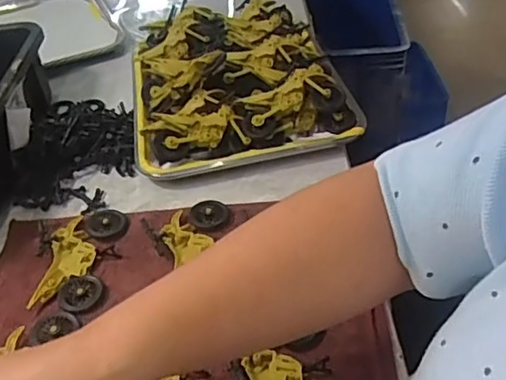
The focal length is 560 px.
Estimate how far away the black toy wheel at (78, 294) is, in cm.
48.4
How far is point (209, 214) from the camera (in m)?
0.54
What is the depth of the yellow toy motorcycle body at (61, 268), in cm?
51.8
